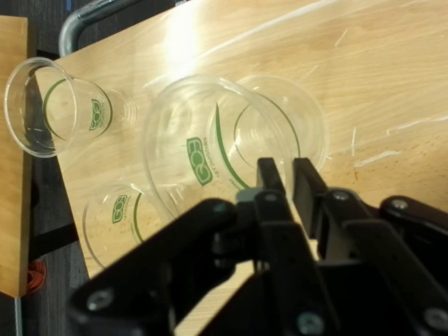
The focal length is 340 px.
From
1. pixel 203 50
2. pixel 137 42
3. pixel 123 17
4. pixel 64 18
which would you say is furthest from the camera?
pixel 64 18

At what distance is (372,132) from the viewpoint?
0.328 m

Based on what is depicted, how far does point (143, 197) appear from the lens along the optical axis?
0.437m

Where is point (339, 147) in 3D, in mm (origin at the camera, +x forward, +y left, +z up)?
(342, -116, 21)

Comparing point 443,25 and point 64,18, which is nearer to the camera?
point 443,25

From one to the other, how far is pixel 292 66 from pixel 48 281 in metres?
1.883

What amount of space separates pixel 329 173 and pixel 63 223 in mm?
1661

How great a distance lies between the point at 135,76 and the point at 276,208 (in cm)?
35.2

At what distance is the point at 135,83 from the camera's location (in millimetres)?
424

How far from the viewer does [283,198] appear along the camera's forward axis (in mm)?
127

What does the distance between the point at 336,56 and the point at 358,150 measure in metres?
0.095

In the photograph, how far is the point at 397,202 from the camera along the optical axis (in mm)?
119

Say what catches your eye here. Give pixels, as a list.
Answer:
- clear cup [200,161]

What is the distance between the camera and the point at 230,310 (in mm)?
80

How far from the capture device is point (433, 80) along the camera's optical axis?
304mm

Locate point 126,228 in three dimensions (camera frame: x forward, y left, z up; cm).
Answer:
(45.5, 12.8, -7.9)

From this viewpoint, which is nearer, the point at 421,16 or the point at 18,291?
the point at 421,16

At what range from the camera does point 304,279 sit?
76 millimetres
